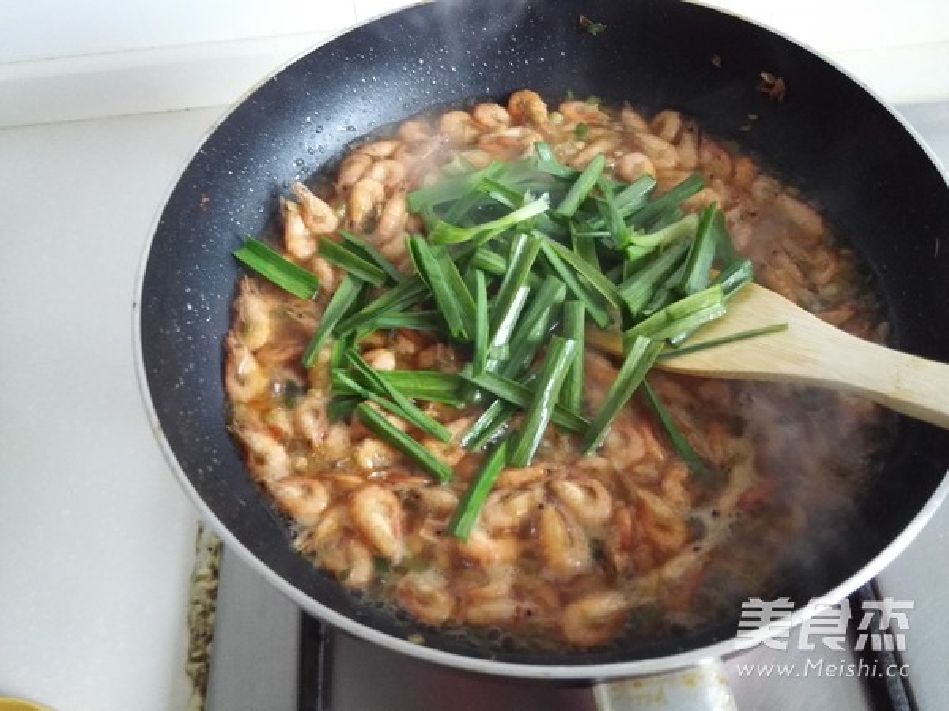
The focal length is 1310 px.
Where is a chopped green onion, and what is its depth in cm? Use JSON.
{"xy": [421, 384], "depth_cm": 46.5}
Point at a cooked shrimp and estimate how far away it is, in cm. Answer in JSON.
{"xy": [378, 520], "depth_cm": 43.7}
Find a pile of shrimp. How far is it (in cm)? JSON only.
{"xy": [567, 498], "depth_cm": 44.1}
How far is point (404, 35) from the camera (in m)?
0.541
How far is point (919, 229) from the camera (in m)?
0.485
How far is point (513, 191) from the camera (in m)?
0.502
